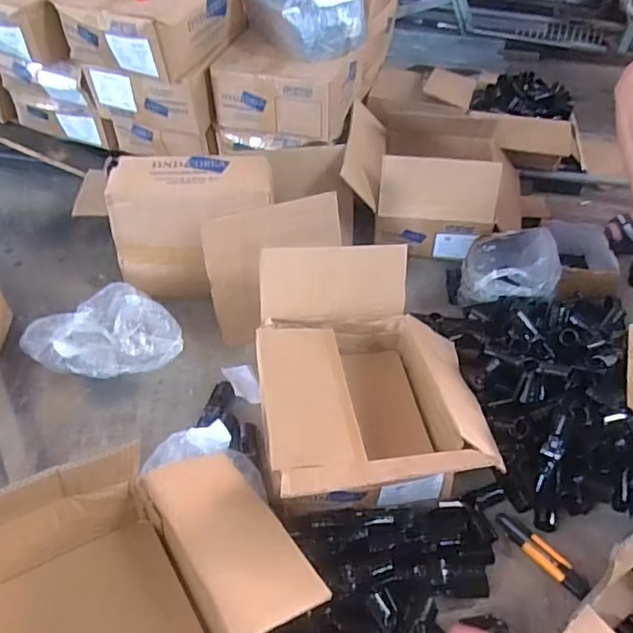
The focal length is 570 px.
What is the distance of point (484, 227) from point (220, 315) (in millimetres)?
652

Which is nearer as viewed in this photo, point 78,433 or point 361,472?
point 361,472

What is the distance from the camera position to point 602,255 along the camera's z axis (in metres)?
1.35

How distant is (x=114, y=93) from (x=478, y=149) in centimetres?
93.0

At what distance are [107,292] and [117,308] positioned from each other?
3.7 centimetres

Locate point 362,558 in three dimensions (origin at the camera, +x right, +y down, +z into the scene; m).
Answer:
(0.063, 0.331, 0.772)

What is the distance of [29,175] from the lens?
1.58 m

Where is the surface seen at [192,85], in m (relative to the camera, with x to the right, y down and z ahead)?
(-0.279, -0.522, 1.275)

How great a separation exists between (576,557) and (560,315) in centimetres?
44.4

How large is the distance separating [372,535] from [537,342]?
481 mm

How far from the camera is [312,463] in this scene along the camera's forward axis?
0.78 metres

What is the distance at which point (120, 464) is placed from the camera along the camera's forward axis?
66.9 centimetres

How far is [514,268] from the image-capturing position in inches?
47.56

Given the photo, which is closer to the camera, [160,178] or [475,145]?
[160,178]

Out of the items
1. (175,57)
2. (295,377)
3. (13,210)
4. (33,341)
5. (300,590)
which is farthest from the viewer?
(13,210)

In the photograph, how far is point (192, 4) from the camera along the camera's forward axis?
1.26 meters

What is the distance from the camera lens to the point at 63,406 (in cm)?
100.3

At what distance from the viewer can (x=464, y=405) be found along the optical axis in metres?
0.93

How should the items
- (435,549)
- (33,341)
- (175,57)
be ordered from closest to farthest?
(435,549), (33,341), (175,57)

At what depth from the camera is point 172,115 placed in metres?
1.32

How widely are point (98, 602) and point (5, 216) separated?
110.2 centimetres

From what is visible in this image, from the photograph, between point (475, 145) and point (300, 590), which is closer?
point (300, 590)

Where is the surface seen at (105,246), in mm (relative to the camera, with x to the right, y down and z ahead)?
(-508, -169, 1361)
